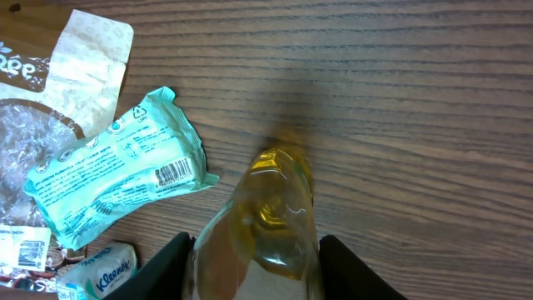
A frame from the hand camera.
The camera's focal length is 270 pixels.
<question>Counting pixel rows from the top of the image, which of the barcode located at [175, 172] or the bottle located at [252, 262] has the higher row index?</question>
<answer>The bottle</answer>
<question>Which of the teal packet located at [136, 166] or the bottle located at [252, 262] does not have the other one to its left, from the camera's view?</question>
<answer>The teal packet</answer>
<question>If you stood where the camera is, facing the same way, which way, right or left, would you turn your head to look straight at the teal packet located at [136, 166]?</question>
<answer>Left</answer>
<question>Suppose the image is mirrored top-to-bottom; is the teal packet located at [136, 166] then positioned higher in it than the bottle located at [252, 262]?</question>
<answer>No</answer>
